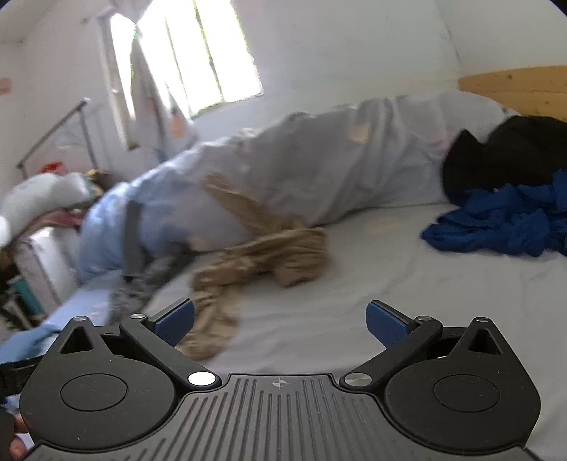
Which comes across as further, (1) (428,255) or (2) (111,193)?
(2) (111,193)

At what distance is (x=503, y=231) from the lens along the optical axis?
0.42 m

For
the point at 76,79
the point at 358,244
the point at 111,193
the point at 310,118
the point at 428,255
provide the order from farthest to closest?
the point at 76,79 → the point at 111,193 → the point at 310,118 → the point at 358,244 → the point at 428,255

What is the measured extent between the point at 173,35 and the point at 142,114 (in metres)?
0.52

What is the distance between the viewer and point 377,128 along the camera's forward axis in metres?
0.70

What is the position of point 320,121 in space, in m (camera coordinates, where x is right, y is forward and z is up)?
(0.120, 0.724, 0.341)

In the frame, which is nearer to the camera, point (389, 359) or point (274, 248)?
point (389, 359)

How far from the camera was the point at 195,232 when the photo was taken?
0.71 metres

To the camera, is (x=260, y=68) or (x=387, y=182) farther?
(x=260, y=68)

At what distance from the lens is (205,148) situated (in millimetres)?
780

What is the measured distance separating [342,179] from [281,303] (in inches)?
14.82

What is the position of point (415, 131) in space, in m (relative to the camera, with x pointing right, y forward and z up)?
(0.395, 0.662, 0.311)

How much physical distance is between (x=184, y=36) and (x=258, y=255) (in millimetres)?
1384

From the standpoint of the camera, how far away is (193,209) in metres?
0.71

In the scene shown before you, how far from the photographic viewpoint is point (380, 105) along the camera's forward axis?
744mm

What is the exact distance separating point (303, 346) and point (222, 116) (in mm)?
1228

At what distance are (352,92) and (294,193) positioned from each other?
775 millimetres

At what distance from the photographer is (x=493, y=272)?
1.198 feet

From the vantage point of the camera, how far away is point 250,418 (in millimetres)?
45

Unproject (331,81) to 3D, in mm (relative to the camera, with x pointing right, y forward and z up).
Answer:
(249, 1108, 752)

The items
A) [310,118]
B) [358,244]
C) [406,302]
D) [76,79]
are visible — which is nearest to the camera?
[406,302]

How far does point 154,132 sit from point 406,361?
4.764 feet

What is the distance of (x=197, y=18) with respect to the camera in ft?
3.48
